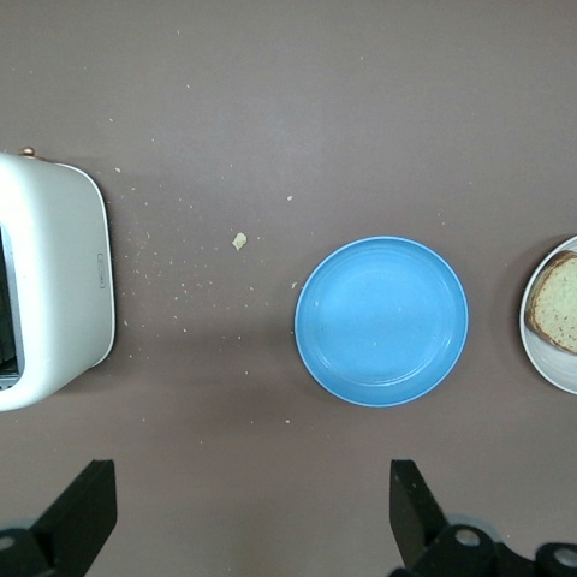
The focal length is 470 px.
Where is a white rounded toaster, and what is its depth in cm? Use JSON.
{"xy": [24, 222], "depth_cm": 37.3}
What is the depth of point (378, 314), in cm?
54.6
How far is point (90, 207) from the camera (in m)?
0.483
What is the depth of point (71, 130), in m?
0.516
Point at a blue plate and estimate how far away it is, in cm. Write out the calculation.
Position in the image: (382, 305)
Opposite edges: (295, 321), (468, 321)
Size in the image = 468 − 295 = 173 px
Physical size ≈ 19.9 cm
Depth = focal length × physical size ÷ size in the image = 470 × 19.9 ÷ 173 = 54.1 cm
